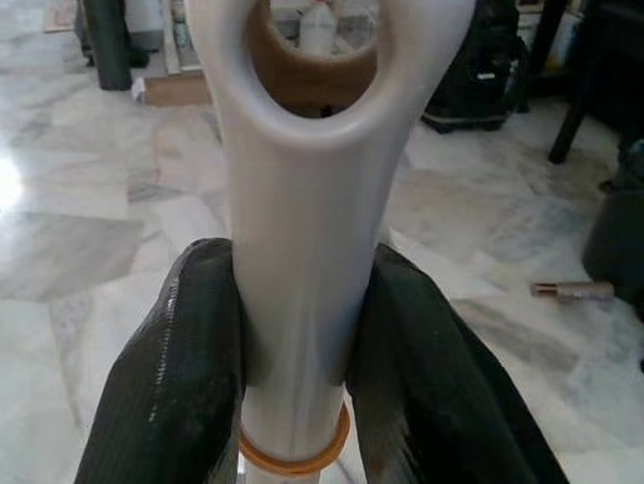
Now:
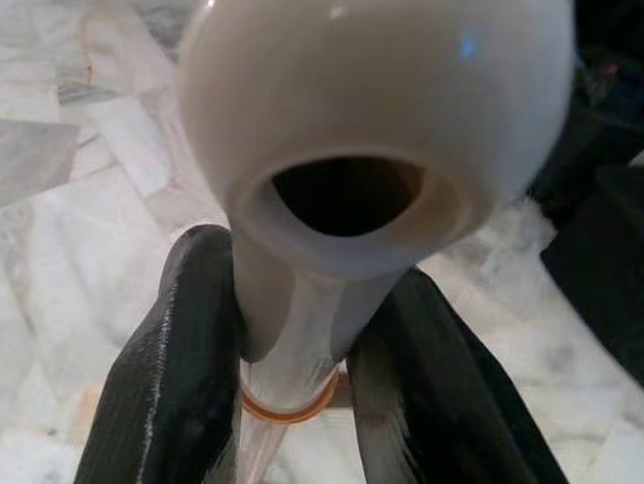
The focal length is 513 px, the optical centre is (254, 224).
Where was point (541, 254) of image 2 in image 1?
[642, 364]
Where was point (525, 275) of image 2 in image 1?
[624, 388]
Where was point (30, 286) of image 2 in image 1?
[82, 376]
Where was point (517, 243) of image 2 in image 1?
[611, 349]
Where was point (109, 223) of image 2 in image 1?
hidden
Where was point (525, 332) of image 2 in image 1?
[631, 458]
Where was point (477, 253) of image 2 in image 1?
[561, 359]
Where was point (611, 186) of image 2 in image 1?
out of view
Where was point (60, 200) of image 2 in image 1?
[120, 292]
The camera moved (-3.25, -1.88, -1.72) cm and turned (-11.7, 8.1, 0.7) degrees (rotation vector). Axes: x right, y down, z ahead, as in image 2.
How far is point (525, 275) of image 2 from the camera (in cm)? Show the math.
In image 1: (624, 388)
Lens distortion: small
With the camera's turn undone = (624, 388) rotated by (11.7, -8.1, -0.7) degrees = (513, 266)
Disparity in x = 513 - 525 = -12 px
Pixels from centre = 513 - 254 = 259 px
Depth = (focal length * move right - pixels from centre * move ahead) / disparity = (513 * (-3.25) - 259 * (-1.72)) / (-12) = (-1667.25 - (-445.48)) / (-12) = -1221.77 / (-12) = 101.8 cm
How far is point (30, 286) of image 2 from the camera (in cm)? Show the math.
In image 1: (82, 376)
Lens distortion: small
With the camera's turn undone = (82, 376) rotated by (11.7, -8.1, -0.7) degrees = (7, 275)
Disparity in x = 7 - 30 = -23 px
Pixels from centre = 7 - 254 = -247 px
Depth = (focal length * move right - pixels from centre * move ahead) / disparity = (513 * (-3.25) - (-247) * (-1.72)) / (-23) = (-1667.25 - 424.84) / (-23) = -2092.09 / (-23) = 91.0 cm
